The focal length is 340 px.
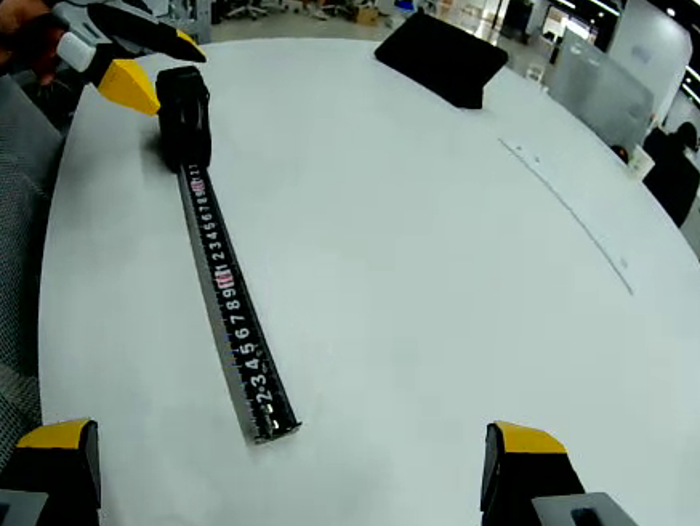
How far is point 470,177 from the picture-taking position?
0.359 meters

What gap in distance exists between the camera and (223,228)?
234mm

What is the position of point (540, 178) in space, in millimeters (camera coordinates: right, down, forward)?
(270, -113, 410)

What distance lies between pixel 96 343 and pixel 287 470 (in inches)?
5.56

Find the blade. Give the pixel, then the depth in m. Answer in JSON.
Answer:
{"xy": [231, 307], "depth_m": 0.198}

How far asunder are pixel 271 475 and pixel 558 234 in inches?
14.53

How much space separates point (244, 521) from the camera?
0.133 metres

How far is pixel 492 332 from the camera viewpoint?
24.1cm

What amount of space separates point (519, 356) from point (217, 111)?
39.0 centimetres

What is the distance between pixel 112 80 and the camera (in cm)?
14.5

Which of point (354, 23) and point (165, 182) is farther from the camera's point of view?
point (354, 23)

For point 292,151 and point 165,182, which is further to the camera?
point 292,151

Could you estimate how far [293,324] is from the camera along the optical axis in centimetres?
21.0

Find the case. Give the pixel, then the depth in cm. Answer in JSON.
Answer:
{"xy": [185, 116], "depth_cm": 25.2}

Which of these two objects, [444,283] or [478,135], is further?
[478,135]

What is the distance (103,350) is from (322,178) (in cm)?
22.8

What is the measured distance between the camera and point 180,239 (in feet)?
0.752

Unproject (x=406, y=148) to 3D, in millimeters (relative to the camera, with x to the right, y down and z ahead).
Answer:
(66, -127, 364)

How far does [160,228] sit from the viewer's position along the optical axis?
0.757 feet
